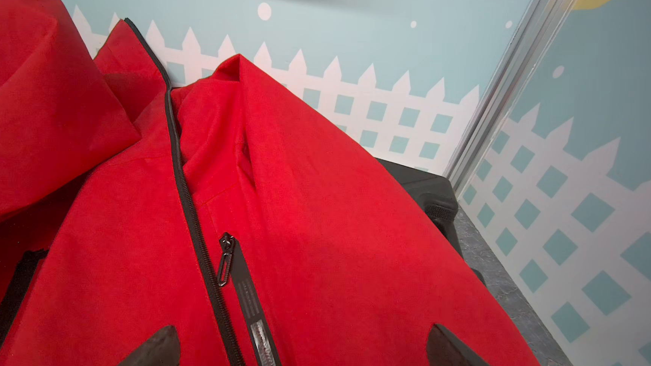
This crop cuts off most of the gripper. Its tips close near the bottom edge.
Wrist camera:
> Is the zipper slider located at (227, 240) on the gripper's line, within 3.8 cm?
No
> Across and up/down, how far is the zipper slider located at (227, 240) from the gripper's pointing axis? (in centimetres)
6.3 cm to the left / 3.1 cm down
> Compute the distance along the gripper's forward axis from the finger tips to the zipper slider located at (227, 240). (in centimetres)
10.8 cm
